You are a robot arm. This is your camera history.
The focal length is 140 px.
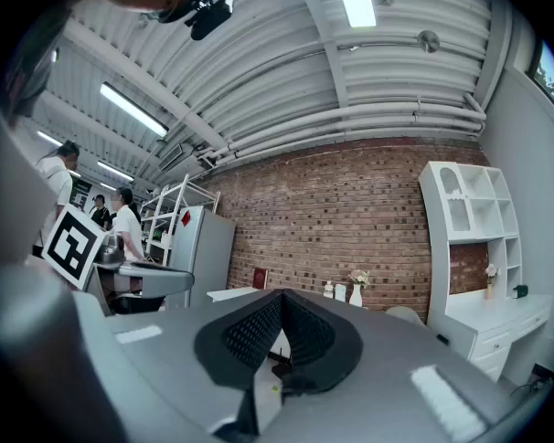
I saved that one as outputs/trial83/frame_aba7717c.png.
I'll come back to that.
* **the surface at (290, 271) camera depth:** 1.34m
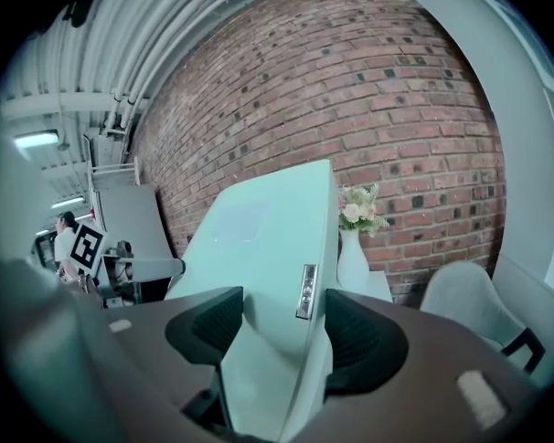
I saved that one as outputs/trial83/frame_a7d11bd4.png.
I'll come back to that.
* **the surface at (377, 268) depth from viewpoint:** 0.44m
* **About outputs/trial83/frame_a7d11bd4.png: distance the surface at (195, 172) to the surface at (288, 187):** 0.87m
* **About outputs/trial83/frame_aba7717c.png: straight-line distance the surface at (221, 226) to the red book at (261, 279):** 0.75m
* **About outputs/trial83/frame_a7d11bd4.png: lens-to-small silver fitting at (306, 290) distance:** 0.08m
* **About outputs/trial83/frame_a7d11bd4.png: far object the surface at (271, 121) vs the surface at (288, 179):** the surface at (271, 121)
